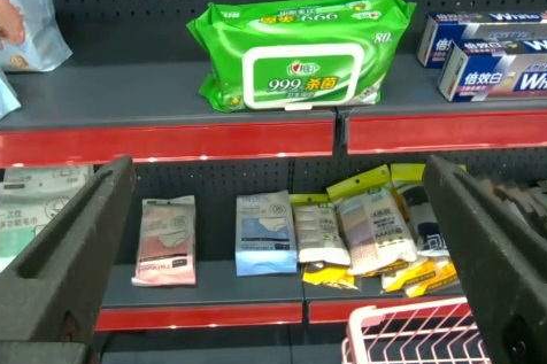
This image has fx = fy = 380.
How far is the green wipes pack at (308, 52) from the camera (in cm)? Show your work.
True size ≈ 16.7 cm
Endpoints: (212, 59), (395, 46)
Apparent size = sqrt((395 - 212)^2 + (59 - 46)^2) = 183 px
Depth = focal length * true size / apparent size = 380 * 16.7 / 183 = 34.7 cm
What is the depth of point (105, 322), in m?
0.707
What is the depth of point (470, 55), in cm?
36.8
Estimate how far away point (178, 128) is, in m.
0.390
